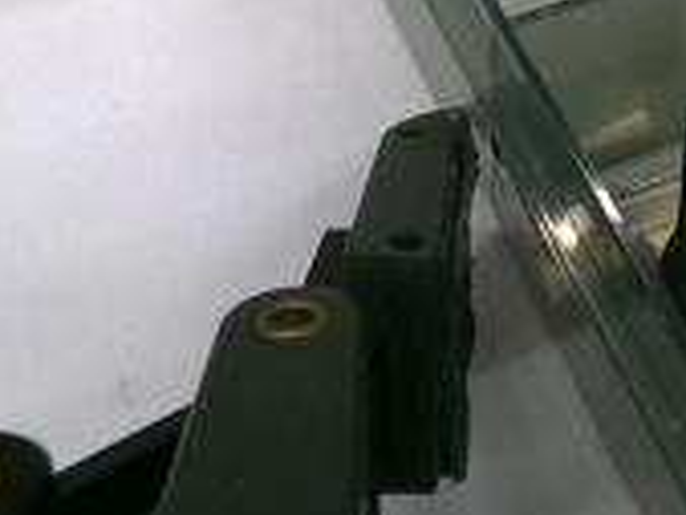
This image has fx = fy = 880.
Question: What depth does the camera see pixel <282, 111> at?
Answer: Roughly 12.5 cm.

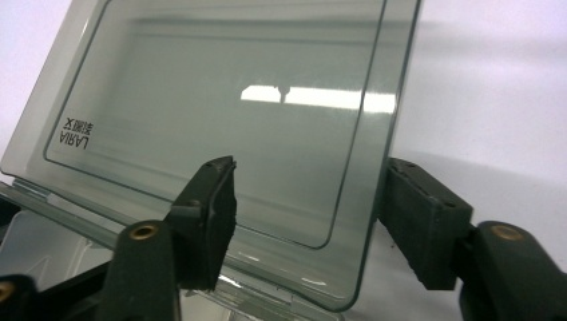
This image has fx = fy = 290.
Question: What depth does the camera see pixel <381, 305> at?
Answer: Roughly 11.1 cm.

